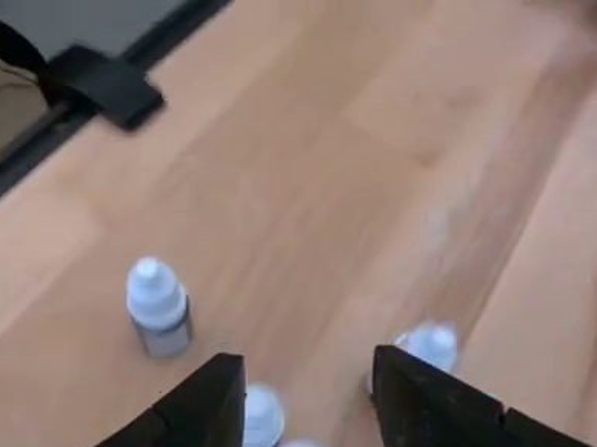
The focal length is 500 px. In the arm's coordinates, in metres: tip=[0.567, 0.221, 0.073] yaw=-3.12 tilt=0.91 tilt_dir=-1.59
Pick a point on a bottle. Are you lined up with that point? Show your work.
Bottle: pixel (159, 306)
Going straight down, the gripper lands at: (285, 436)
Gap right in the picture ~ -0.039 m
Gap up in the picture ~ 0.027 m
Picture right, in the arm's axes = (cos(yaw), sin(yaw)) = (cos(-3.12), sin(-3.12)) = (-1.000, -0.022)
Picture up, in the arm's axes = (-sin(yaw), cos(yaw)) = (0.022, -1.000)
Move = gap right * picture right + gap up * picture up = -0.039 * (-1.000, -0.022) + 0.027 * (0.022, -1.000) = (0.040, -0.026) m
Goal = tip + move = (0.567, 0.221) + (0.040, -0.026) = (0.607, 0.195) m
Length of the move = sqrt(0.040**2 + (-0.026)**2) = 0.048 m
Lined up (within 0.02 m)? 0.048 >= 0.02, so no
